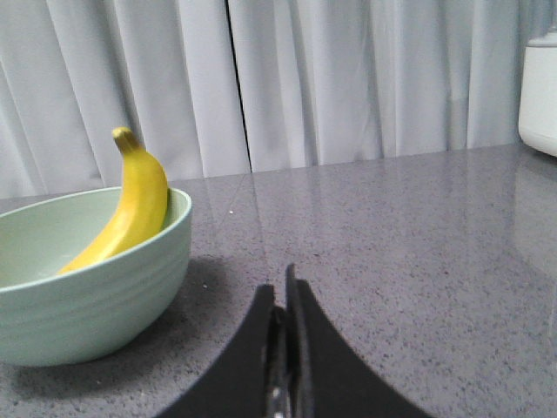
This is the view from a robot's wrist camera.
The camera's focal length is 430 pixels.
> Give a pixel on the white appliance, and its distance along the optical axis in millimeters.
(539, 88), 596 mm
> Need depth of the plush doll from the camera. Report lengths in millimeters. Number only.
Not visible
